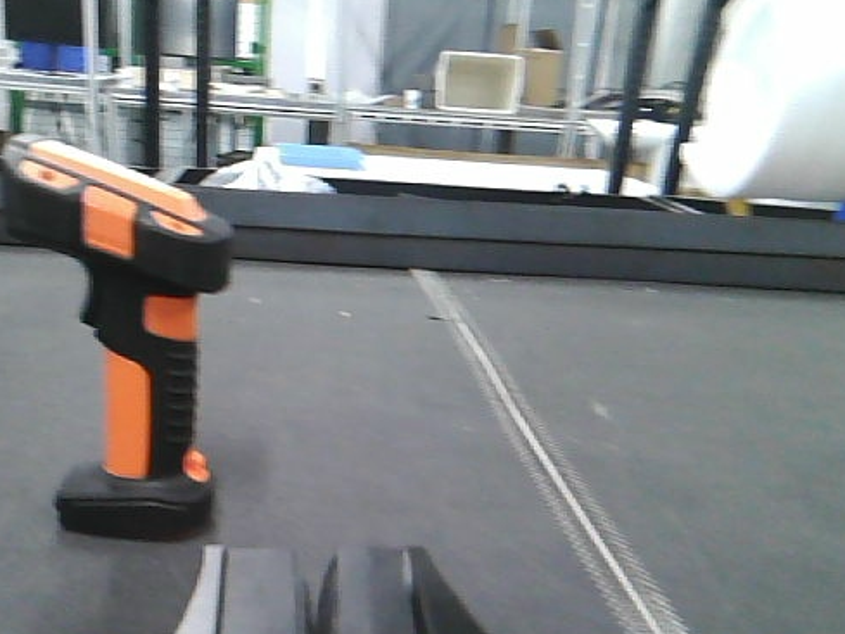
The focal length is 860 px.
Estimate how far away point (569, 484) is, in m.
0.521
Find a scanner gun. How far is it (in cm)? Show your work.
Location: (123, 337)
Endpoints: (117, 164), (117, 536)
Span in pixels = 536 - 164 = 372 px
Physical span ~ 18.0 cm
Depth = focal length * physical span / span in pixels = 860 * 18.0 / 372 = 41.6 cm
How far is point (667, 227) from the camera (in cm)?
100.8
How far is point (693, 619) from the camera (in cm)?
40.1
